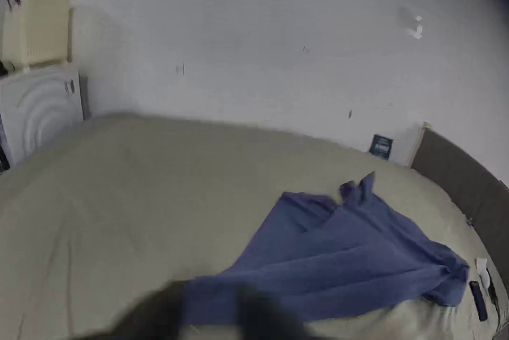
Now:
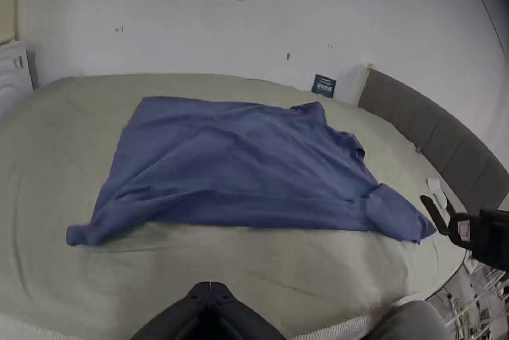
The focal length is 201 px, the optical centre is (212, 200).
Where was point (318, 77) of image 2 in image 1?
[376, 137]
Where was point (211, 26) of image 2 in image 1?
[277, 76]
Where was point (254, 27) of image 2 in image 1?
[319, 81]
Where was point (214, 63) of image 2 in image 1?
[277, 117]
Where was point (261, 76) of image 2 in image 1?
[323, 134]
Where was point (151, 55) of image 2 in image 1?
[212, 101]
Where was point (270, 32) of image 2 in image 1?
[335, 88]
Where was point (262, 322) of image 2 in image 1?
on the gripper
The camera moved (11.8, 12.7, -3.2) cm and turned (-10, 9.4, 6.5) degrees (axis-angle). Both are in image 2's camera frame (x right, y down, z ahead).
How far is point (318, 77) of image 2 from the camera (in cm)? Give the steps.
Match in image 1: (376, 137)
Lens distortion: too large to triangulate
Depth by eye ≈ 103.9 cm
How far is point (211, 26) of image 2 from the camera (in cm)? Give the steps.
Match in image 1: (277, 76)
Lens distortion: too large to triangulate
Depth by eye ≈ 81.8 cm
